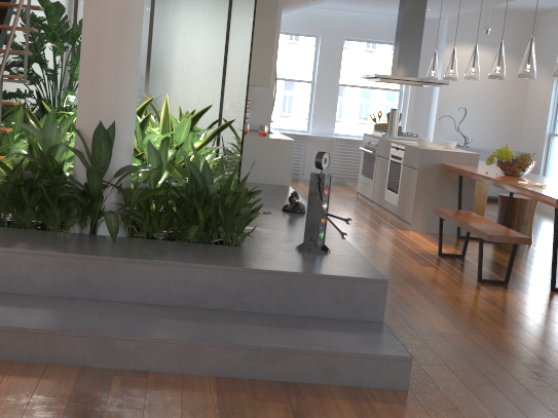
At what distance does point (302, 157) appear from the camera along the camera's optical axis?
13.9 meters

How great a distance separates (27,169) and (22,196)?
0.17m

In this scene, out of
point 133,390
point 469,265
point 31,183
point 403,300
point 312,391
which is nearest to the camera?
point 133,390

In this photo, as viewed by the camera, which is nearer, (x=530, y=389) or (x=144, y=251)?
(x=530, y=389)

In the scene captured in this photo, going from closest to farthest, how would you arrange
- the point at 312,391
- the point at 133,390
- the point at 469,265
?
the point at 133,390 < the point at 312,391 < the point at 469,265

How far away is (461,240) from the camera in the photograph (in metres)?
8.90

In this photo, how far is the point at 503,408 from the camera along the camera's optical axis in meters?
3.90

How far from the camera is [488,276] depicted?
7.06m

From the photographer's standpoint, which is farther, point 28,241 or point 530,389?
point 28,241

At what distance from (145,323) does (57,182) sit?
118 centimetres

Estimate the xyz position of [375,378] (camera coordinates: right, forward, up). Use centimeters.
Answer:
(42, 397, -74)

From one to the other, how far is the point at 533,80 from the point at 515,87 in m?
0.28

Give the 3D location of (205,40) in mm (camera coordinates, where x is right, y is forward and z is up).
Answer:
(-746, 9200, 1689)

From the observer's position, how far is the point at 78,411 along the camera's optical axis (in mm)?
3311

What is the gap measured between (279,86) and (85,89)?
907 cm

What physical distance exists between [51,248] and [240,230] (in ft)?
3.62

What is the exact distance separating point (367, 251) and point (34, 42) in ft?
11.4

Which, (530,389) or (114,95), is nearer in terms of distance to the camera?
(530,389)

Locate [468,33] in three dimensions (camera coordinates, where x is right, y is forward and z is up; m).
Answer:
(2.71, 13.39, 2.52)

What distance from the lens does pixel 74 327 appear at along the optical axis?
3880 millimetres

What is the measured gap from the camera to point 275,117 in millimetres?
13908

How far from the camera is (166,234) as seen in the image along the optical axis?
505 centimetres

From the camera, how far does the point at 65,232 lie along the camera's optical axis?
4.94 metres
